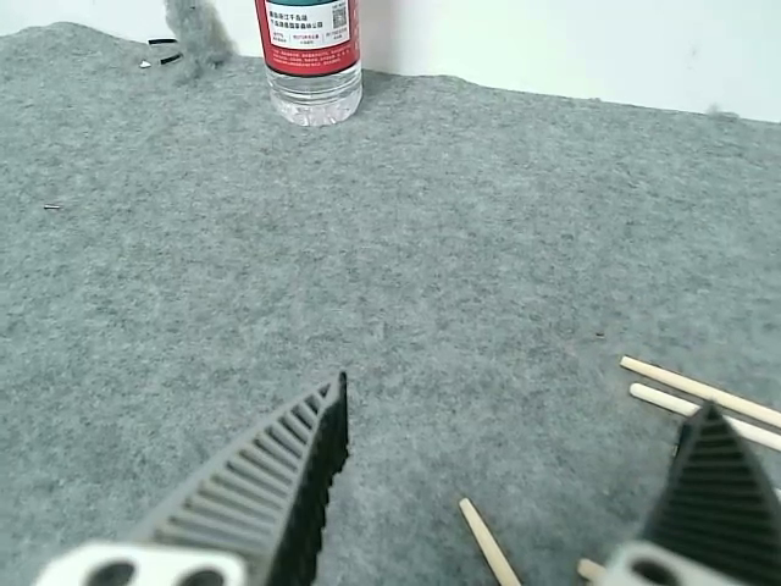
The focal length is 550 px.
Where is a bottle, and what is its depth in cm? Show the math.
Pixel: (308, 55)
Edge pixels: (265, 64), (360, 59)
Apparent span = √((360 − 265)² + (64 − 59)²) = 95 px
Physical span ≈ 5.9 cm
Depth = focal length × physical span ÷ apparent span = 550 × 5.9 ÷ 95 = 34.2 cm
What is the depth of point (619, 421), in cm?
21.7
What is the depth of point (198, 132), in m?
0.361
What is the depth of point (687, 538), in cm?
7.8
